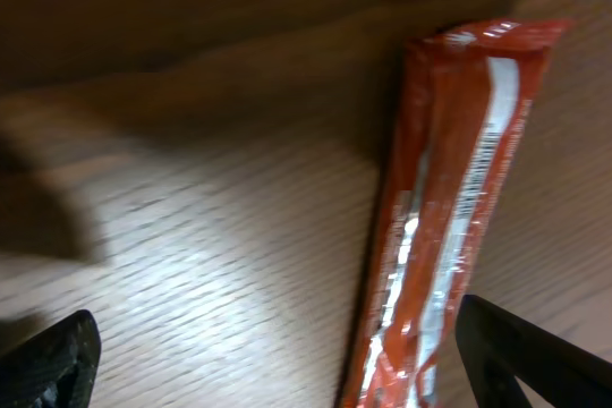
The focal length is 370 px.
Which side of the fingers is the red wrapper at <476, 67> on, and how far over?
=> 0.061 metres to the right
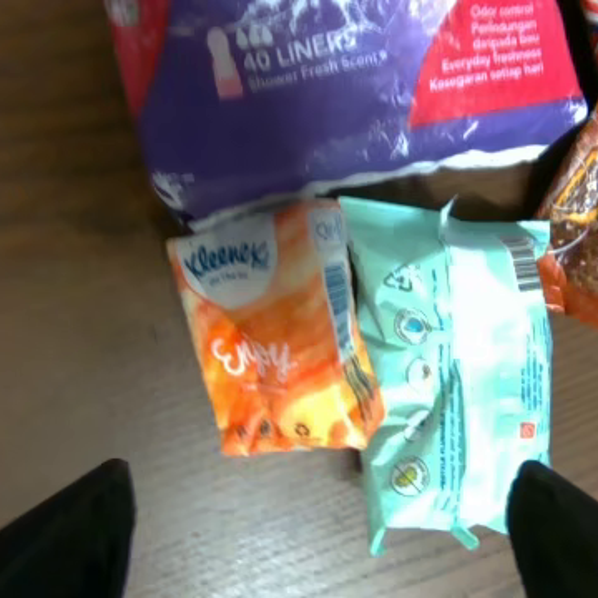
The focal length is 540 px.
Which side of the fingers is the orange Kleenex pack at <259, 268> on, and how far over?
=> 0.016 metres to the left
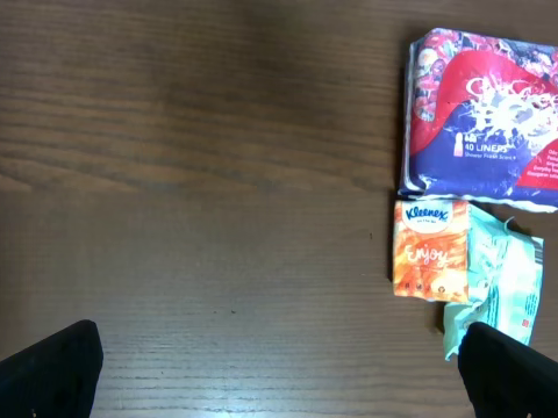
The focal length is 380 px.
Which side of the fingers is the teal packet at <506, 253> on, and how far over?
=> 0.174 metres to the right
